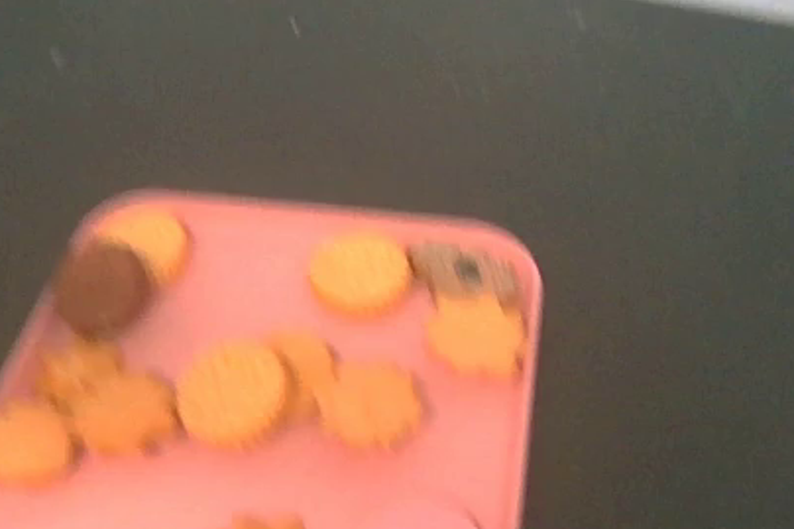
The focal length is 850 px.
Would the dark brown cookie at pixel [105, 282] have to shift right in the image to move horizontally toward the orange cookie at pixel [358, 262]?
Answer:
Yes
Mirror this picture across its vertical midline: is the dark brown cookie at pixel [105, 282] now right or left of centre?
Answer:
Right
